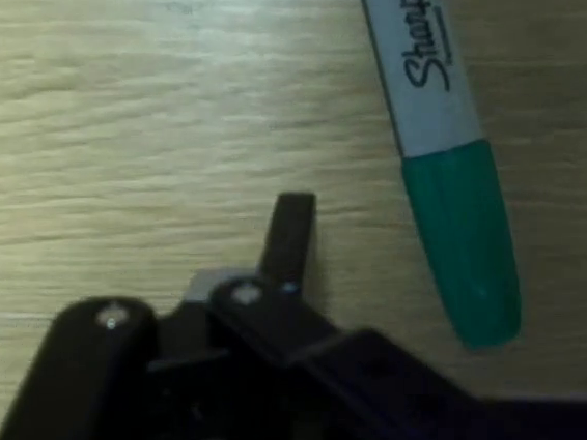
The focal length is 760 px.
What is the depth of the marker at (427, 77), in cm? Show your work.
Real size ~ 2.1 cm
Edge pixels: (382, 89), (464, 69)
Size in pixels = sqrt((464 - 382)**2 + (89 - 69)**2) = 84 px
Distance = focal length * real size / size in pixels = 760 * 2.1 / 84 = 19.0 cm
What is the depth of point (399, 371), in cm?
9.1
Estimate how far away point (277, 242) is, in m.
0.134
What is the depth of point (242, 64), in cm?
19.7
